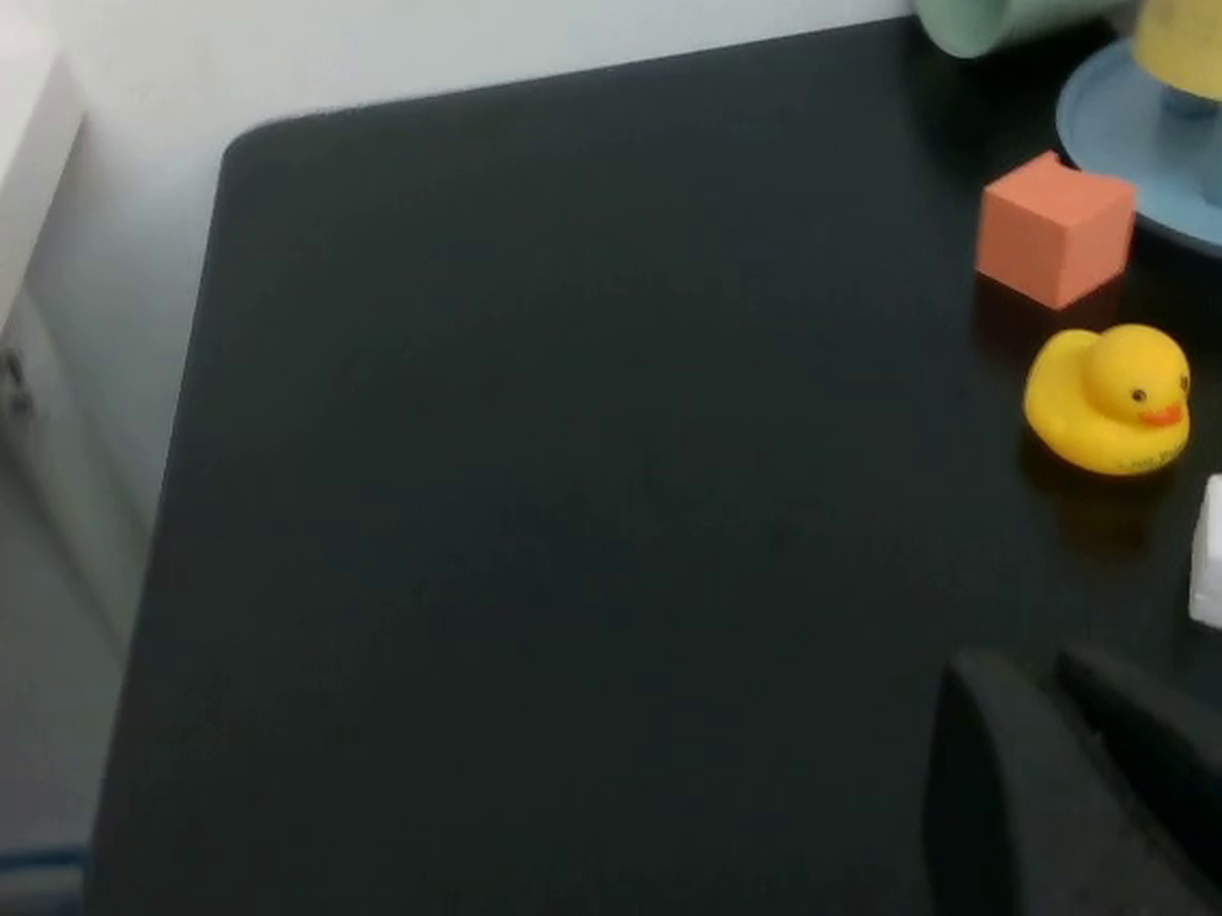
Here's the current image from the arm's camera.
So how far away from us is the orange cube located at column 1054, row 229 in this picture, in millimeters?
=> 483 millimeters
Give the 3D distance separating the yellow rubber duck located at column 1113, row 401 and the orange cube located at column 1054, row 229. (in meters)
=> 0.091 meters
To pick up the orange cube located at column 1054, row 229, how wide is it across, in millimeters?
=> 62 millimeters
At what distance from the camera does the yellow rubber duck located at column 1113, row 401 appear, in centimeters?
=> 41.8 centimeters
